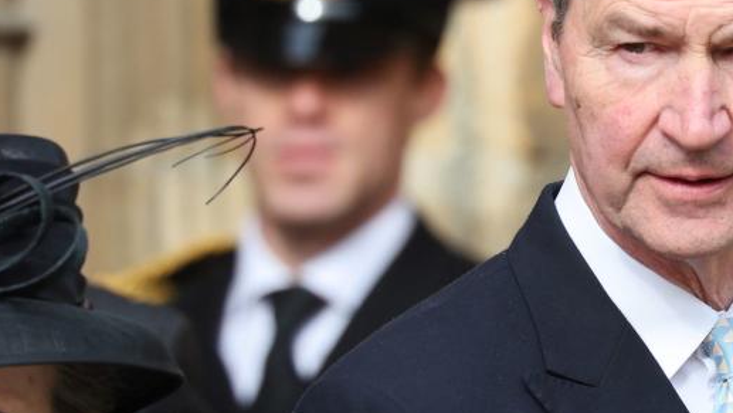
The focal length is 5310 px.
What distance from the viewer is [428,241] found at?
10289mm

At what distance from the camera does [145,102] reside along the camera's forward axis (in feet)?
44.2

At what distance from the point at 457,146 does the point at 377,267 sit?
85.3 inches

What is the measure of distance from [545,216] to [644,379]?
0.94 feet

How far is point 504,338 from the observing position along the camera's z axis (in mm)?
5229

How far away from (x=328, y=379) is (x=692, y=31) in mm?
486

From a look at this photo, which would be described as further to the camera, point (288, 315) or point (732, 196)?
point (288, 315)

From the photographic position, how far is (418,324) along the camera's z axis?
17.1ft

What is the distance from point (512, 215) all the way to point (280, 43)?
1.86 m

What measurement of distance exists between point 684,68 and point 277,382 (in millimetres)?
4728

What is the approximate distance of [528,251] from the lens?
212 inches

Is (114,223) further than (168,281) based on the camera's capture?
Yes

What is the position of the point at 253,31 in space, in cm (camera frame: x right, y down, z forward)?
(-23, -35, 1055)

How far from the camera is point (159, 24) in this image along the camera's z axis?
1348cm

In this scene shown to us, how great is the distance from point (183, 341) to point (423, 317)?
2927 millimetres

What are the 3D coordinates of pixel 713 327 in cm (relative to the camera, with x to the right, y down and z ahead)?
(35, 12, 533)

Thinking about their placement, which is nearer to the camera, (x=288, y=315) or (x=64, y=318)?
(x=64, y=318)

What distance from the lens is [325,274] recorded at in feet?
33.4

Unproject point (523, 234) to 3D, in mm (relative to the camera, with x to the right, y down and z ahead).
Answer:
(161, 29, 5441)

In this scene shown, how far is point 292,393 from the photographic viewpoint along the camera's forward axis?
9739 mm

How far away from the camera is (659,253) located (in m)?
5.21

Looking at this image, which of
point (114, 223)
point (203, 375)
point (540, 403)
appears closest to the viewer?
point (540, 403)

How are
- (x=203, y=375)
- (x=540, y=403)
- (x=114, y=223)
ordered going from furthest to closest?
(x=114, y=223), (x=203, y=375), (x=540, y=403)
